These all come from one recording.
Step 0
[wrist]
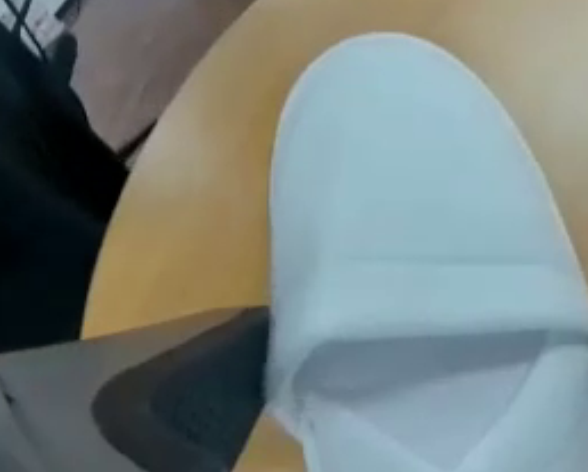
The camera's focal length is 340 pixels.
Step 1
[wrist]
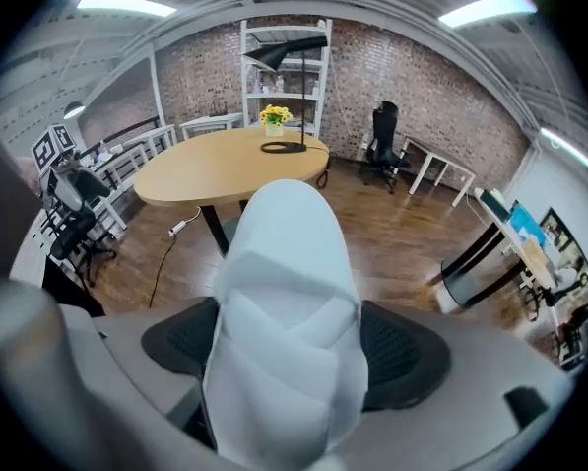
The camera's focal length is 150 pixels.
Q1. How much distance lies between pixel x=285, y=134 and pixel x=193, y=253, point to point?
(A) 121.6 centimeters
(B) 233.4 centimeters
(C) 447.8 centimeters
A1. A

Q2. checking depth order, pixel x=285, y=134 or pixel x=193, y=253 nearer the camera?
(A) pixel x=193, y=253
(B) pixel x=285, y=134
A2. B

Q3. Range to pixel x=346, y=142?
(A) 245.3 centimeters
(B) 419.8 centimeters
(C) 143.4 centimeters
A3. A

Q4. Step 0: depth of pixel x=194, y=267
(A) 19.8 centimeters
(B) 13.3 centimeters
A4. A

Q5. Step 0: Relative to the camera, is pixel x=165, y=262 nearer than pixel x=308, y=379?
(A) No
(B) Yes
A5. A

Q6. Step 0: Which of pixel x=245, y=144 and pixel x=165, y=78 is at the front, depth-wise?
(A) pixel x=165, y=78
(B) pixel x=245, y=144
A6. B

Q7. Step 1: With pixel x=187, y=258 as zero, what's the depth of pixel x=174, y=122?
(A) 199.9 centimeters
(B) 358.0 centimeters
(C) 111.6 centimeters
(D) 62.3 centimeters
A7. C

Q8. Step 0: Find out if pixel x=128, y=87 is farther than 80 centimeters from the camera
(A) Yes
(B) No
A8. A

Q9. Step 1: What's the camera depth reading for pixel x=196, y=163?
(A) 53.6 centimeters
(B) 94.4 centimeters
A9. A

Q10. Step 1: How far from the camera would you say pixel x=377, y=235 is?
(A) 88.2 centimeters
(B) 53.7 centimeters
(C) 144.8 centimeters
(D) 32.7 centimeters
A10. C

